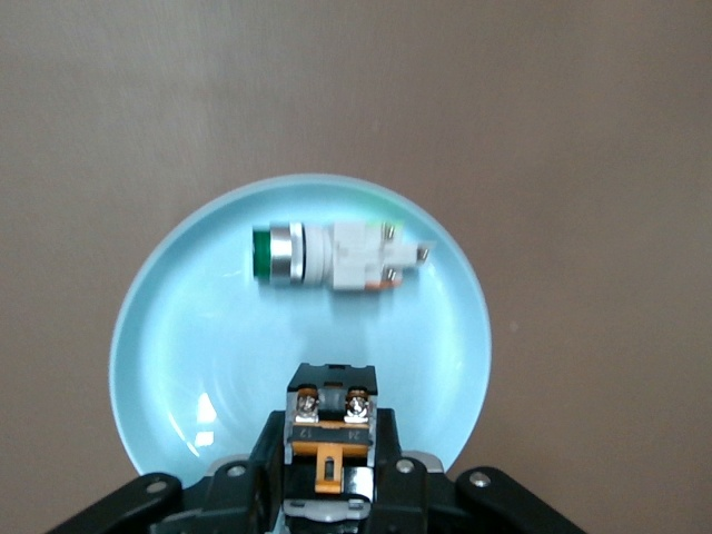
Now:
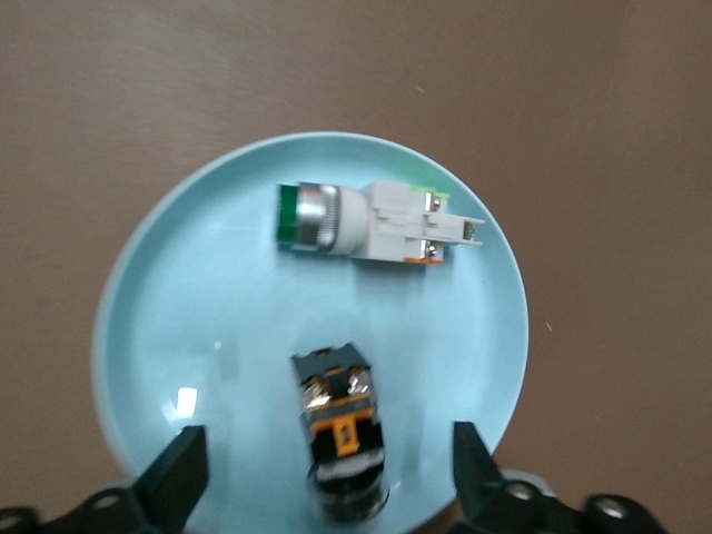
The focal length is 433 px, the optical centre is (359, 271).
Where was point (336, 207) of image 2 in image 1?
[303, 245]
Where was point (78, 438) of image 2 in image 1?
[101, 459]
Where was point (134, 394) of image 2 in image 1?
[145, 418]
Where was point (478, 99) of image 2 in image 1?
[430, 130]
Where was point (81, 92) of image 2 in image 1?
[79, 164]
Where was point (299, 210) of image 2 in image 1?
[271, 251]
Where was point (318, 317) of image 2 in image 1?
[300, 338]
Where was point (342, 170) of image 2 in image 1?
[311, 206]
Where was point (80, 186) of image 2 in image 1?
[84, 243]
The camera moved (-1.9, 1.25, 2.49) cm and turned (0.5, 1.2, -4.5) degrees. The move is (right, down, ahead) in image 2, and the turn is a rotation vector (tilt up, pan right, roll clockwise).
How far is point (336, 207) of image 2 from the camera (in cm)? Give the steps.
In image 1: (303, 245)
Lens distortion: small
With the camera's turn undone = (303, 245) rotated by (-0.5, -1.2, 4.5) degrees = (296, 244)
Parallax in x = 296 − 336 = -40 px
Pixels from centre = 296 − 359 = -63 px
Depth = (focal length × move right − pixels from centre × move ahead) ÷ parallax = (433 × (-1.9) − (-63) × 2.49) ÷ (-40) = (-822.7 − (-156.87)) ÷ (-40) = -665.83 ÷ (-40) = 16.6 cm
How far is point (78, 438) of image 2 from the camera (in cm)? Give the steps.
In image 1: (101, 459)
Lens distortion: small
With the camera's turn undone = (101, 459) rotated by (-0.5, -1.2, 4.5) degrees = (73, 444)
Parallax in y = 444 − 438 = 6 px, too small to triangulate
Depth ≈ 17.6 cm
